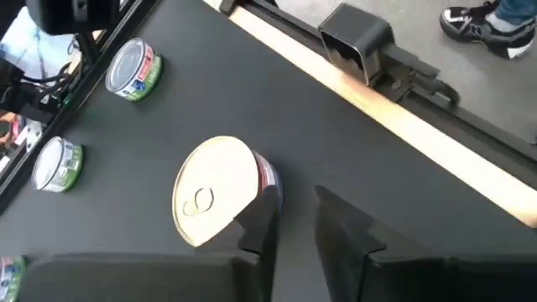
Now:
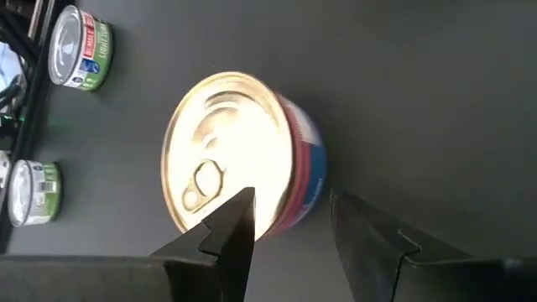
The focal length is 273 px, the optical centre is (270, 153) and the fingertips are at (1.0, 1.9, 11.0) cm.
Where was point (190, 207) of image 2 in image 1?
[187, 213]
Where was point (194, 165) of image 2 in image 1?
[197, 188]
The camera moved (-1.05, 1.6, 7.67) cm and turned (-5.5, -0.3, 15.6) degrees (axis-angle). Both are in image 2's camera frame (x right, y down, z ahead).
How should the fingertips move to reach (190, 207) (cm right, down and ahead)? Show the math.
Match in image 1: (187, 213)
Lens distortion: small
Without the rotation = (187, 213) rotated by (5.5, 0.3, -15.6) degrees = (205, 206)
Parallax in x = 205 - 190 = 15 px
Pixels from centre = 205 - 270 = -65 px
Depth = (focal length * move right - pixels from centre * move ahead) / parallax = (273 * (-1.05) - (-65) * 7.67) / 15 = (-286.65 - (-498.55)) / 15 = 211.9 / 15 = 14.1 cm
Right of the camera = (x - centre x) * depth / focal length = (190 - 270) * 14.1 / 273 = -4.1 cm
Down from the camera = (y - centre y) * depth / focal length = (207 - 153) * 14.1 / 273 = 2.8 cm
From the fingertips = (right, down, depth) - fingertips = (-4.1, 2.8, 14.1) - (1.0, 1.9, 11.0) = (-5.1, 0.9, 3.1) cm
Would closing now pinch that exact spot? no
